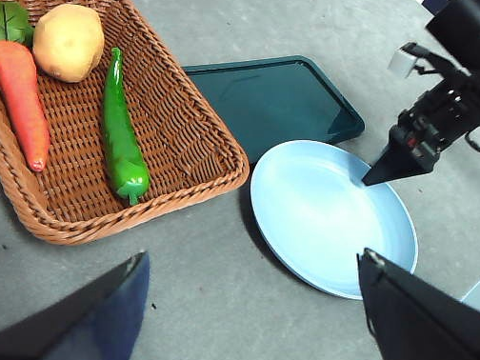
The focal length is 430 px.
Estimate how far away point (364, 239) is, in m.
0.48
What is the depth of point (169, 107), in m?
0.45
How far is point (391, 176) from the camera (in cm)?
49.8
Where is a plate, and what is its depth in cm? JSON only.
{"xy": [334, 219], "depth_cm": 48.7}
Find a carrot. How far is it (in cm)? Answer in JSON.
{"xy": [15, 101], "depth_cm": 37.2}
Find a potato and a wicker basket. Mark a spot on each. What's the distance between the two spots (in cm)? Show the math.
Potato: pixel (69, 40), depth ≈ 41.0 cm
Wicker basket: pixel (221, 177), depth ≈ 37.7 cm
Gap across the image ≈ 19.5 cm
Depth gap = 41.0 − 37.7 = 3.3 cm
Straight-line distance = √(gap across the image² + depth gap²) = √(19.5² + 3.3²) = 19.8 cm
